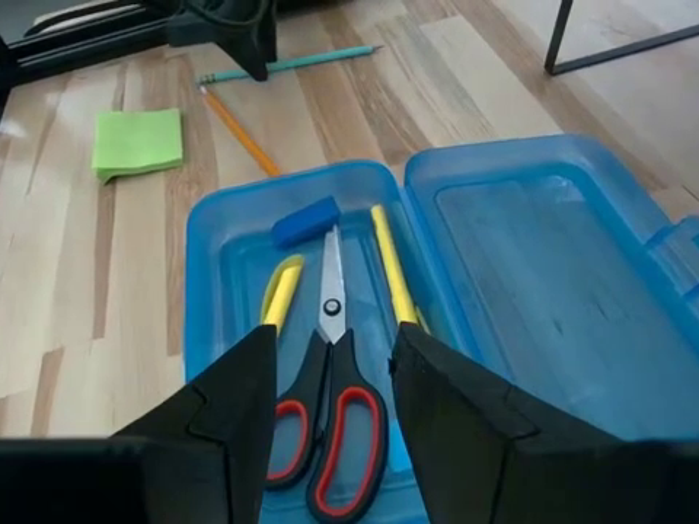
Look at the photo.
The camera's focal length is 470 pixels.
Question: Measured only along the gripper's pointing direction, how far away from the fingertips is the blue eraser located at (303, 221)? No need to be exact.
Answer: 0.22 meters

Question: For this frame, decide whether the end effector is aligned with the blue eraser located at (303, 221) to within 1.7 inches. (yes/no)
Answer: yes

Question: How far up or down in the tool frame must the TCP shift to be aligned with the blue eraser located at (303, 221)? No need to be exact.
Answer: down 0.03 meters

